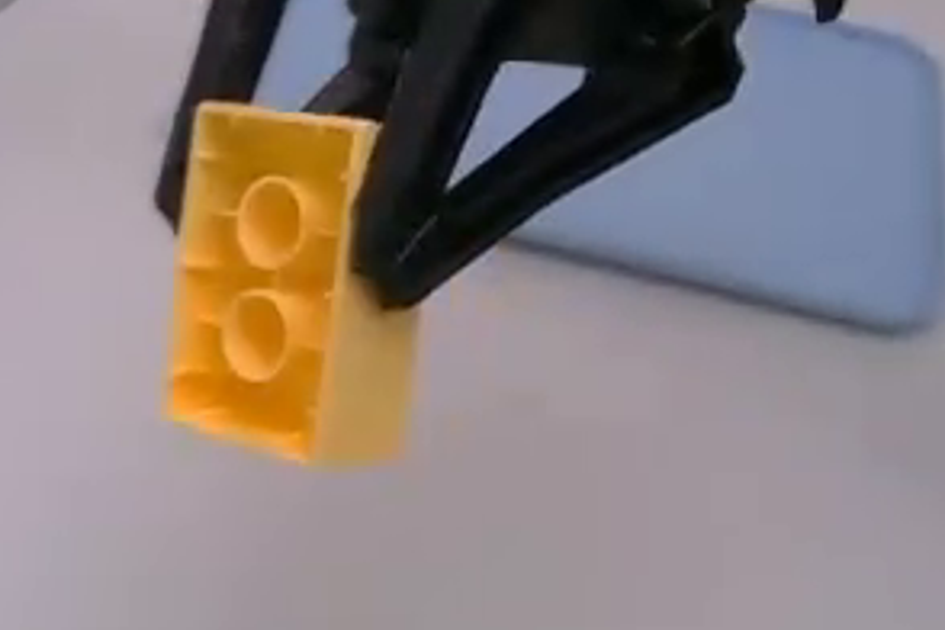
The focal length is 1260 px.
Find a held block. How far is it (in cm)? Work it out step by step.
Position in the image: (287, 290)
Opposite edges: (281, 458), (313, 116)
Size in pixels = sqrt((313 - 281)^2 + (458 - 116)^2) = 343 px
Physical size ≈ 4.7 cm
Distance from the camera = focal length * physical size / size in pixels = 1260 * 4.7 / 343 = 17.3 cm
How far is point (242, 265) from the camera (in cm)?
18.1
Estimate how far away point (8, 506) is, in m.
0.440
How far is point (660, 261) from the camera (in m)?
0.578
